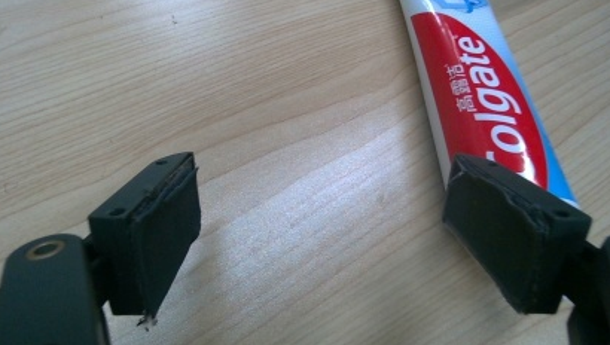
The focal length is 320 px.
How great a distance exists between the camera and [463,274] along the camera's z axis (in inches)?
4.94

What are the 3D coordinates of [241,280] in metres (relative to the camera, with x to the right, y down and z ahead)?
(-0.023, 0.039, 0.117)

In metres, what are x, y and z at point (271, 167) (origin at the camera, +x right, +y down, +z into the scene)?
(-0.014, -0.002, 0.137)

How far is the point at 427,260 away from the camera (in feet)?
0.415

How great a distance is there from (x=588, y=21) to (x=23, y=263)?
0.296 meters

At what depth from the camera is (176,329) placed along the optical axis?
0.353ft

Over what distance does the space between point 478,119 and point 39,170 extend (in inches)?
6.65

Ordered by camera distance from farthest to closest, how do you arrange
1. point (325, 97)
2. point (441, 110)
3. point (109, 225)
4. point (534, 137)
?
point (325, 97)
point (441, 110)
point (534, 137)
point (109, 225)

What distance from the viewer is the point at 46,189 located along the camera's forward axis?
0.123 m

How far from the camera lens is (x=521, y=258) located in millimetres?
71

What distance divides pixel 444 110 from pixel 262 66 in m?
0.088

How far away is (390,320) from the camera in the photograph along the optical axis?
0.116 m

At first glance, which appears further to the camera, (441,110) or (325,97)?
(325,97)

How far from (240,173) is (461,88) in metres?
0.095

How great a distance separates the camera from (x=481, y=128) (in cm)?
11.5

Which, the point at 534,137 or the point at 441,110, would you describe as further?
the point at 441,110

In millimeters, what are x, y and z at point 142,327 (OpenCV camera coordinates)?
(-55, 52, 107)

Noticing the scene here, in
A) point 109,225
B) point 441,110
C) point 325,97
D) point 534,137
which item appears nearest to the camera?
point 109,225

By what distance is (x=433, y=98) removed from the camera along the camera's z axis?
14.0 centimetres

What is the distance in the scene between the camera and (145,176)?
0.084 m

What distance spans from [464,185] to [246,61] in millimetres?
119

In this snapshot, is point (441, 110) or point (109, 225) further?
point (441, 110)

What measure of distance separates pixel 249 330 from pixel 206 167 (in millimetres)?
65
